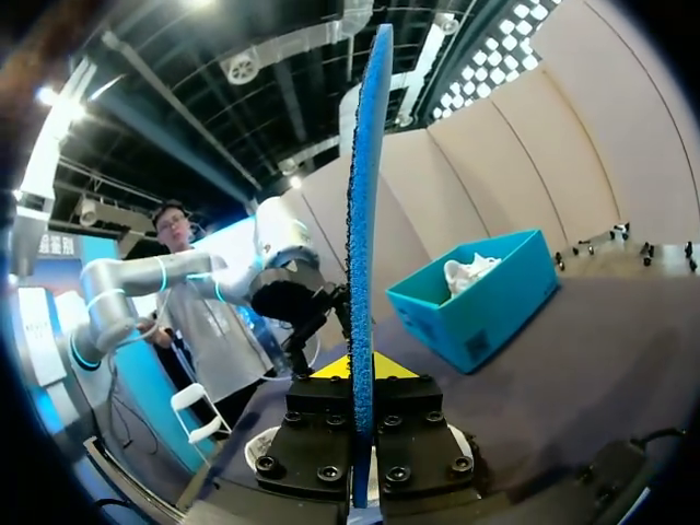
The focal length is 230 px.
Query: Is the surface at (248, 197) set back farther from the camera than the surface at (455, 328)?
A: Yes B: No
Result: A
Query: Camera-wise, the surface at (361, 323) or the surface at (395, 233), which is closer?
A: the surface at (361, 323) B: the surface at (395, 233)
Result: A
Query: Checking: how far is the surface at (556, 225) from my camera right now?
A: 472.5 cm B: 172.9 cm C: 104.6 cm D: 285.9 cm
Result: B
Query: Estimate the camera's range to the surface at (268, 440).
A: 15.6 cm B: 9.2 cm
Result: A
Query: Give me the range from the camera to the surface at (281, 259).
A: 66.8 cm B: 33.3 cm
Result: B
